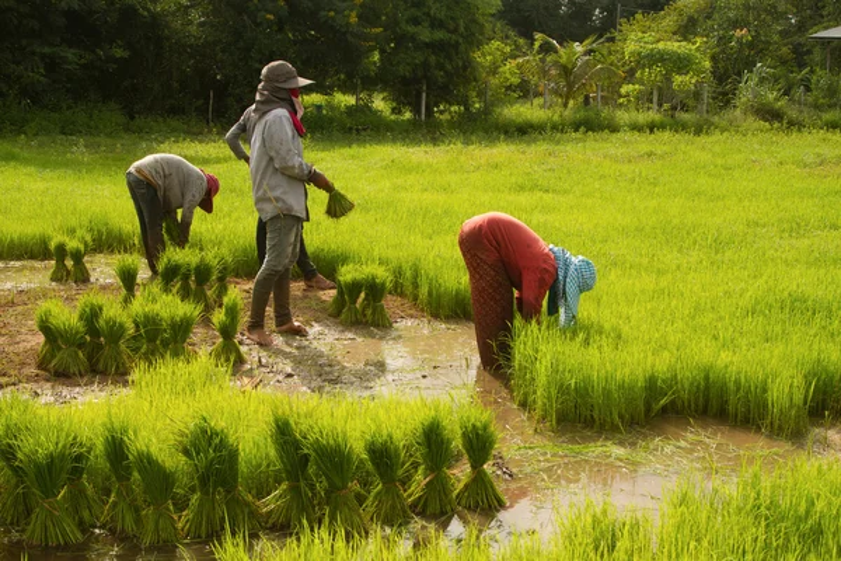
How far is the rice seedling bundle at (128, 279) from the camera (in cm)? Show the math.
Edge pixels: (126, 255), (126, 304)
True size ≈ 32.7 cm
Size in pixels = 304 − 255 = 49 px
Focal length ≈ 920 px
Depth = focal length × true size / size in pixels = 920 × 32.7 / 49 = 614.0 cm
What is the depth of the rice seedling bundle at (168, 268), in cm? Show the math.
Edge pixels: (174, 251), (163, 290)
True size ≈ 26.8 cm
Size in pixels = √((174 − 163)² + (290 − 251)²) = 41 px
Depth = focal length × true size / size in pixels = 920 × 26.8 / 41 = 601.4 cm
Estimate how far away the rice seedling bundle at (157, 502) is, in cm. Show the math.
Edge pixels: (148, 448), (159, 545)
True size ≈ 35.5 cm
Size in pixels = √((159 − 148)² + (545 − 448)²) = 98 px
Depth = focal length × true size / size in pixels = 920 × 35.5 / 98 = 333.3 cm
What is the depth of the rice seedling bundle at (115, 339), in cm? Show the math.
Edge pixels: (115, 303), (112, 375)
True size ≈ 39.8 cm
Size in pixels = √((115 − 112)² + (375 − 303)²) = 72 px
Depth = focal length × true size / size in pixels = 920 × 39.8 / 72 = 508.6 cm
